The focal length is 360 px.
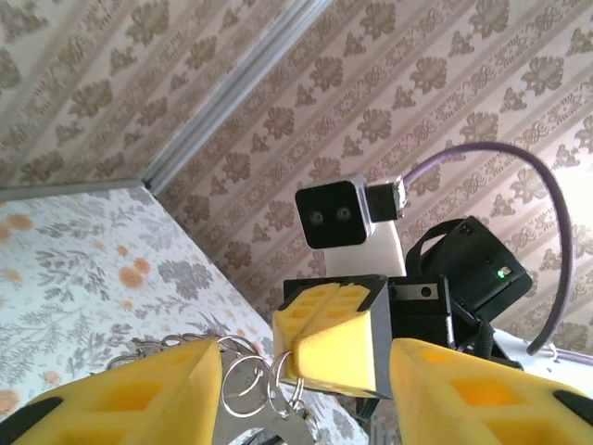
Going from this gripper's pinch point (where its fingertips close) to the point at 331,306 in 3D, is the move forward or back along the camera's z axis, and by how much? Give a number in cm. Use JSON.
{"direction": "forward", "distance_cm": 8.3}

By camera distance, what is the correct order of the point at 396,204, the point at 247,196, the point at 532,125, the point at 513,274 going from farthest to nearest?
the point at 247,196
the point at 532,125
the point at 513,274
the point at 396,204

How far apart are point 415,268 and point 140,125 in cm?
56.1

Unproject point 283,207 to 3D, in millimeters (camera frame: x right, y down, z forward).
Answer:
(-36, -34, 782)

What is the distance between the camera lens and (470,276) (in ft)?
0.841

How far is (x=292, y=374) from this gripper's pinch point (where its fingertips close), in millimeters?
57

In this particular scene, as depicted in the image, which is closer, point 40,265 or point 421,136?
point 40,265

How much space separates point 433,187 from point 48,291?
0.650 metres

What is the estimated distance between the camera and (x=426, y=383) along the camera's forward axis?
6.9 centimetres

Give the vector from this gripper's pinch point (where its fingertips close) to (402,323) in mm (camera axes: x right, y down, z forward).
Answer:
(57, 23, 114)

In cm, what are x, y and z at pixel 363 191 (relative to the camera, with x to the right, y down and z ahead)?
(3.9, -1.9, 21.9)

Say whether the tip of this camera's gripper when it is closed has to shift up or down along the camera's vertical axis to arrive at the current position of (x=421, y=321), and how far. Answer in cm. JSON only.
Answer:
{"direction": "down", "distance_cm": 2.1}

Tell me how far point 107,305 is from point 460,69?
0.707 metres

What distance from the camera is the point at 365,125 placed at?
0.718m

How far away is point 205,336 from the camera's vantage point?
1.925ft

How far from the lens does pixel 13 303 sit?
392 millimetres

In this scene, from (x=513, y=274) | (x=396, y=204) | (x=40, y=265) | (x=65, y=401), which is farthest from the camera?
(x=40, y=265)

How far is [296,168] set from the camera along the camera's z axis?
76.1 centimetres

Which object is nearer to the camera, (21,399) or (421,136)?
(21,399)

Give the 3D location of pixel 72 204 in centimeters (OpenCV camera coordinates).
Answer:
(-35.8, -2.9, 56.4)

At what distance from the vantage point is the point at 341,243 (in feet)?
0.737

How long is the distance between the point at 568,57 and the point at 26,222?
89.8 cm

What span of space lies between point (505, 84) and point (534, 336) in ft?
1.614

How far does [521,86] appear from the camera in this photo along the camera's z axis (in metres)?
0.649

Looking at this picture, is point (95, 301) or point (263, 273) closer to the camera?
point (95, 301)

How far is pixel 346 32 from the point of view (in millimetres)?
696

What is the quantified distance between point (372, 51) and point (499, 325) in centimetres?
60.2
